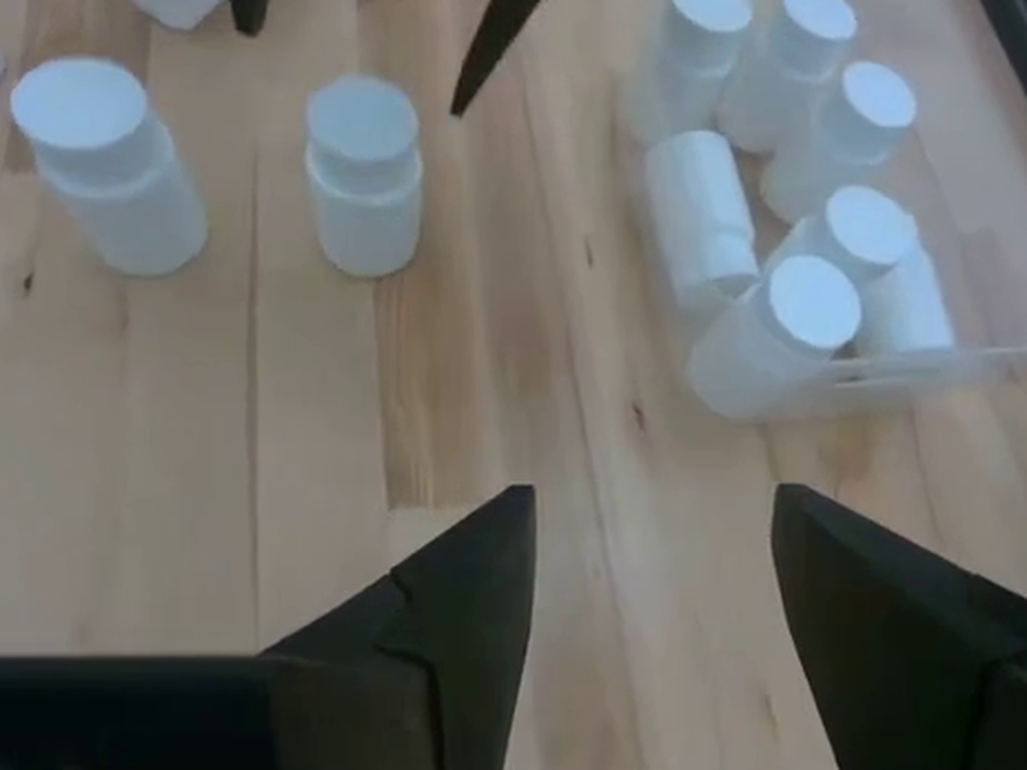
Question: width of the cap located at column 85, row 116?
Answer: Roughly 35 millimeters.

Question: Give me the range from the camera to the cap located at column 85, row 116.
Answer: Roughly 213 millimeters.

